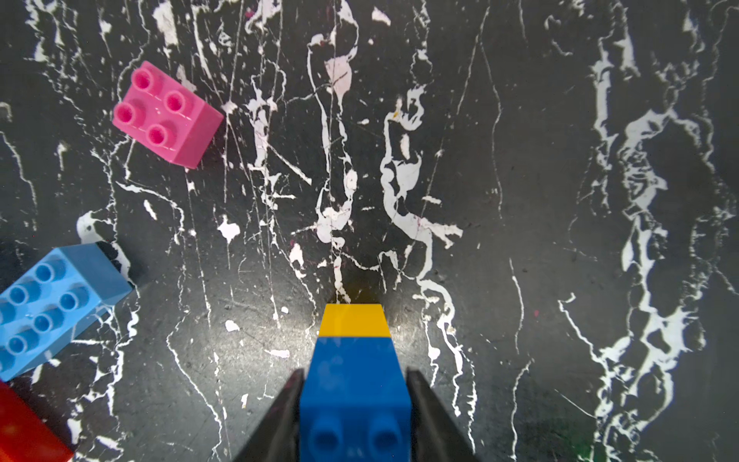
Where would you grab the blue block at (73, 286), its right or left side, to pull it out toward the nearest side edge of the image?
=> left
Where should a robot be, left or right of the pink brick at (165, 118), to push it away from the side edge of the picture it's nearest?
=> left
